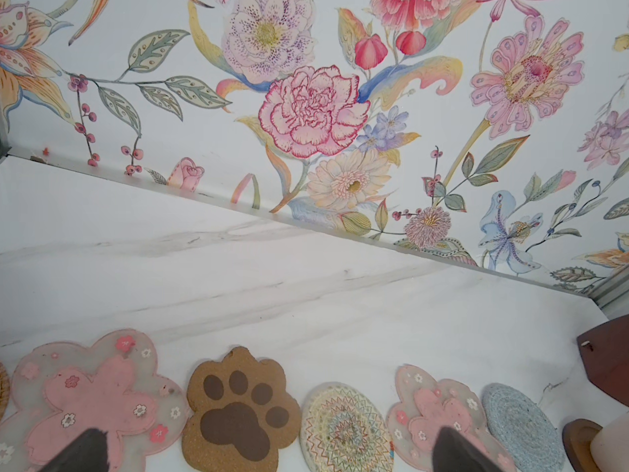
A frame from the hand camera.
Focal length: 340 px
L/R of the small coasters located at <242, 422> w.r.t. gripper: Left.
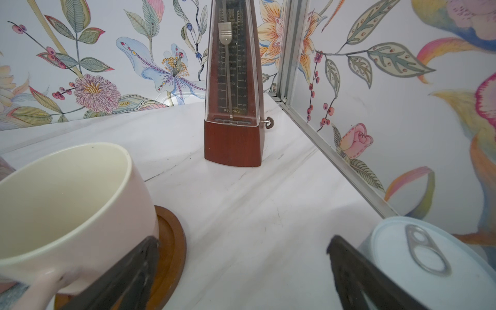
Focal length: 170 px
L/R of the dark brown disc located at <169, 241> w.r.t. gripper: Left.
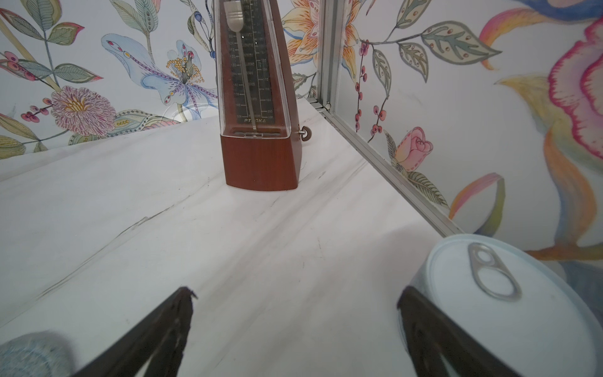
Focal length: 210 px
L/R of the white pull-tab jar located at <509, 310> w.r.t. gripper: Right.
